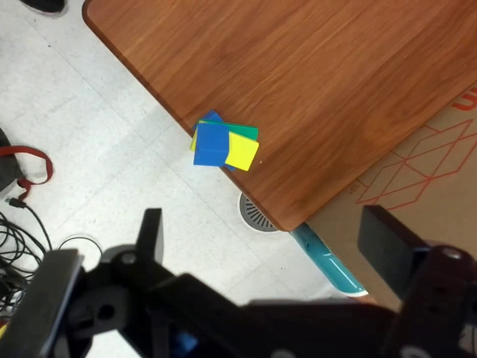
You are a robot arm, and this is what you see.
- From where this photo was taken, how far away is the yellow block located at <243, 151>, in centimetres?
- Around 33.9 cm.
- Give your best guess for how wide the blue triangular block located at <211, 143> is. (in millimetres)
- Around 30 mm.
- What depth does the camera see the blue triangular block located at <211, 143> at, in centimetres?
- Around 33.1 cm.
